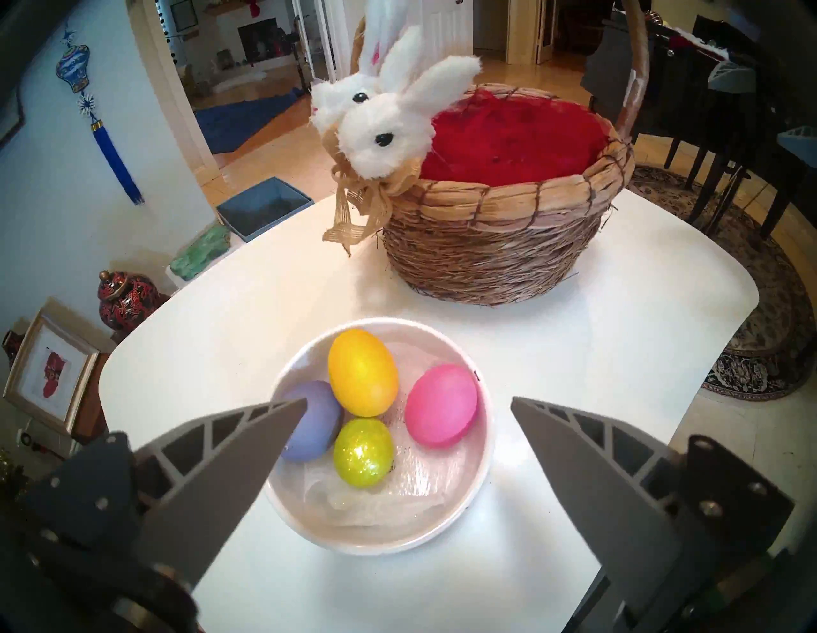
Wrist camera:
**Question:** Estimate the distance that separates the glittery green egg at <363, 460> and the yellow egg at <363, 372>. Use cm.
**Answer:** about 4.7 cm

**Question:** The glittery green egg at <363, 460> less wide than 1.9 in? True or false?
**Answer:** true

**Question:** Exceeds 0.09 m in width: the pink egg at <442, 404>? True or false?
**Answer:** false

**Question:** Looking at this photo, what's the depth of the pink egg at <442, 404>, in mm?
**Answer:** about 173 mm

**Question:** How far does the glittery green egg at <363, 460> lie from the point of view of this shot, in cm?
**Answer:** about 16.1 cm

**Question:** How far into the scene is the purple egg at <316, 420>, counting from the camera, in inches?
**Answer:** about 6.7 in

